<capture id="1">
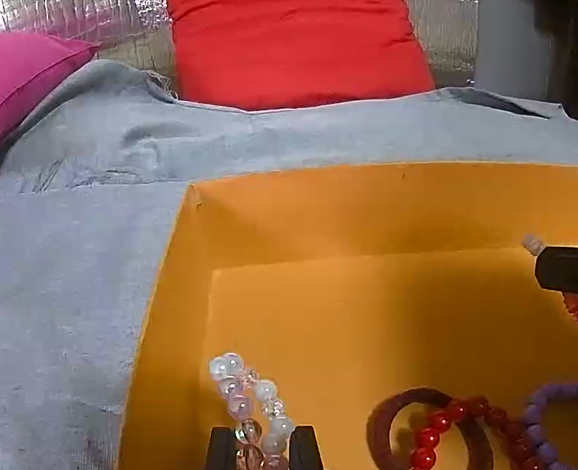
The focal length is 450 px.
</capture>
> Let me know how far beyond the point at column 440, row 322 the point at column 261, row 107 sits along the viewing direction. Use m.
by 0.401 meters
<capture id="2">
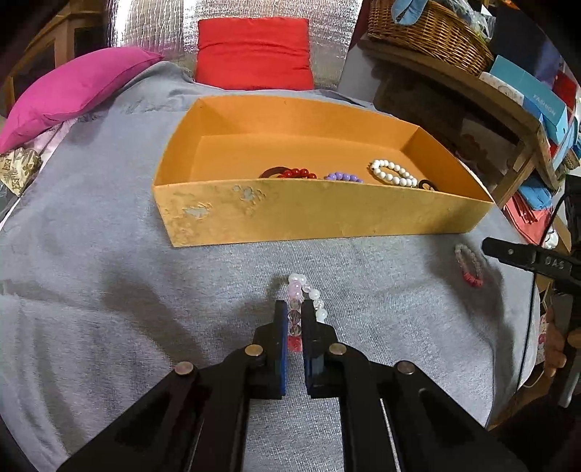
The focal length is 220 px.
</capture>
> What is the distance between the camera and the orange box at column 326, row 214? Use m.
Somewhere near 0.163 meters.
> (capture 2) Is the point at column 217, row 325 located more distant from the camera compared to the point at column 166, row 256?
No.
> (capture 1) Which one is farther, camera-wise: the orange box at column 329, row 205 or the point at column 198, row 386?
The orange box at column 329, row 205 is the more distant one.
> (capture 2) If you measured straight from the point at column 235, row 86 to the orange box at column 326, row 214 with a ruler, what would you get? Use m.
The distance is about 0.615 meters.
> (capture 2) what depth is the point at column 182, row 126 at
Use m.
Somewhere near 0.176 meters.
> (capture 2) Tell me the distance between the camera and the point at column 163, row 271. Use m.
It's roughly 0.152 meters from the lens.
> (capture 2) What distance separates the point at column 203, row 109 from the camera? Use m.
The point at column 203, row 109 sits about 0.232 meters away.
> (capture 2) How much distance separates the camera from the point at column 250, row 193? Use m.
That's 0.133 meters.
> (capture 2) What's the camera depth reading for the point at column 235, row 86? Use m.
0.521 meters.
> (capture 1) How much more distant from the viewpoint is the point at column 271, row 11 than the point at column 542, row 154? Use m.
The gap is 0.260 meters.
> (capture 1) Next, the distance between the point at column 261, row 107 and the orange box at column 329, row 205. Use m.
Estimated: 0.410 meters.
